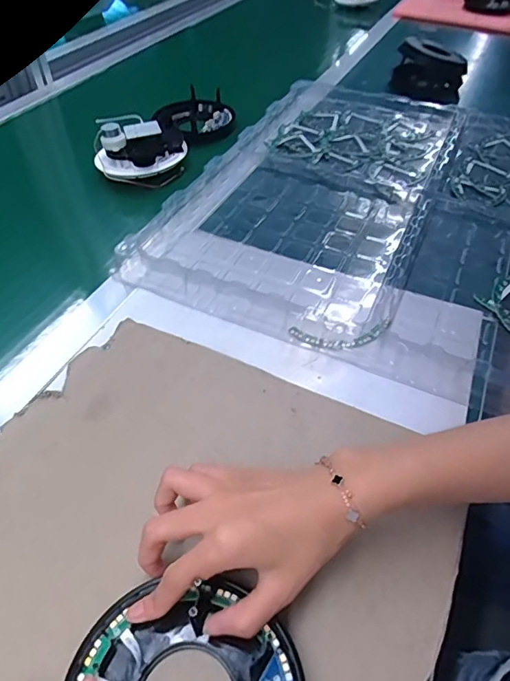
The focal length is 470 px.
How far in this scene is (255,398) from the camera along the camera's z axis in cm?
40.7

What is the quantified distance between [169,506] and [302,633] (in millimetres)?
112

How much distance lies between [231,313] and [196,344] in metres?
0.053

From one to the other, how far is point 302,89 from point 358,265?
1.358 feet

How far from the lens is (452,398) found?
16.18 inches

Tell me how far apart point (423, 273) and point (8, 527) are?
1.473ft

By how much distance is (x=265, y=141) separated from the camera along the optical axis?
0.692 meters

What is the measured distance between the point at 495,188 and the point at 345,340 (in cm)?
34.1

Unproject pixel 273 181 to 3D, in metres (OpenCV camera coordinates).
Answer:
(0.025, -0.210, 0.627)

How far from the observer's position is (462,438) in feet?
1.010

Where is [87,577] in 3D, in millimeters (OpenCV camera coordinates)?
(-110, 156, 312)

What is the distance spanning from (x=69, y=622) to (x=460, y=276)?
46.7 centimetres

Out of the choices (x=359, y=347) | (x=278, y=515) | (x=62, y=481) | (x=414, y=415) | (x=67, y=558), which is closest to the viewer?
(x=278, y=515)

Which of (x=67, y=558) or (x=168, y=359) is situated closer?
(x=67, y=558)

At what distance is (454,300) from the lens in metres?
0.492

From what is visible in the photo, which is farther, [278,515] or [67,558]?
[67,558]

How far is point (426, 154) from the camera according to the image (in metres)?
0.663

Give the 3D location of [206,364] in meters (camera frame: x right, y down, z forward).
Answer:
(-0.044, 0.022, 0.429)

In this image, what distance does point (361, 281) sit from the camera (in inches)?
19.80

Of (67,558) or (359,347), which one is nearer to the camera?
(67,558)

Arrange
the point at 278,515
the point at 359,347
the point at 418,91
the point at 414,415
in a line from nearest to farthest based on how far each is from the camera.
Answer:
the point at 278,515 → the point at 414,415 → the point at 359,347 → the point at 418,91

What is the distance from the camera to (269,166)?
0.643 metres

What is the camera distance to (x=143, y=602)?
0.283 m
